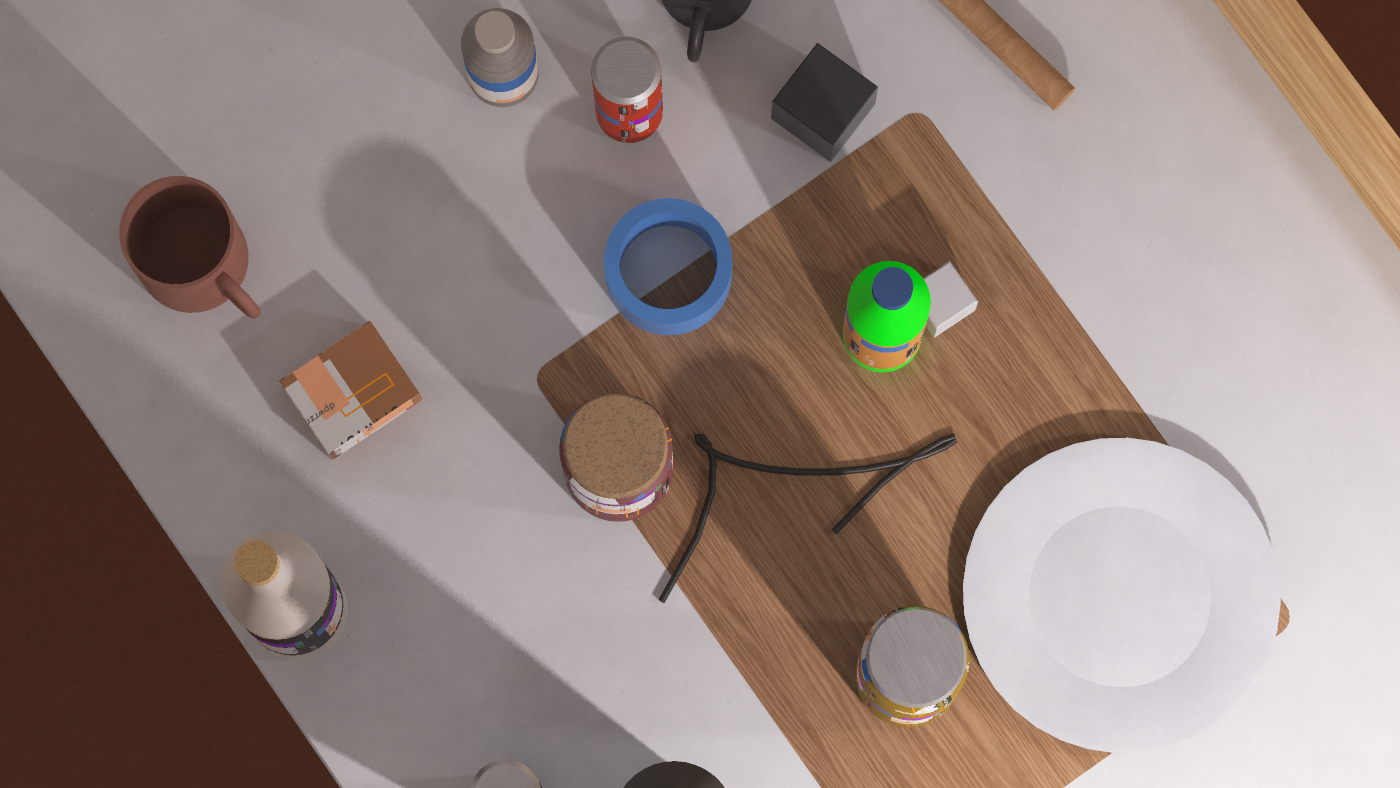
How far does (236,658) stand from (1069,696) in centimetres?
115.1

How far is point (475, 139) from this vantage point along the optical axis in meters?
3.168

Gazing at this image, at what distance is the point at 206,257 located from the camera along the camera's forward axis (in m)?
3.148

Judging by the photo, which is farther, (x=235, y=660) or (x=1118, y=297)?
(x=235, y=660)

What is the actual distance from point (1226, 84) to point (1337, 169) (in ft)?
0.360

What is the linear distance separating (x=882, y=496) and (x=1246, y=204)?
36.9 centimetres

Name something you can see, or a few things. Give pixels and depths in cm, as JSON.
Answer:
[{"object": "block", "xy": [824, 102], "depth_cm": 311.2}, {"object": "jar", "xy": [617, 456], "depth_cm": 300.5}]

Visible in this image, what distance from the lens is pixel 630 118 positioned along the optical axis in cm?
308.2

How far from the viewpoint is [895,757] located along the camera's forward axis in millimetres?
3084

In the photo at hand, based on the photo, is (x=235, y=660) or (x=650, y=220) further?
(x=235, y=660)

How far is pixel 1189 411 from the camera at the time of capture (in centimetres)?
313.0

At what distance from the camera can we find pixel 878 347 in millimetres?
3034

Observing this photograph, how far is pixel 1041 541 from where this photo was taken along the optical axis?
310.7cm

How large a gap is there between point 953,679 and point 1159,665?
0.718 feet

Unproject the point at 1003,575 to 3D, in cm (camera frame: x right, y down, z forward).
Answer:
(23.4, 14.0, 309.7)

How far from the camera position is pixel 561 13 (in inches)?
125.39

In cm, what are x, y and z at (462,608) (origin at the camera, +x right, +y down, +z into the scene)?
(-18.3, 16.5, 310.5)

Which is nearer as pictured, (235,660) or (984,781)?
(984,781)
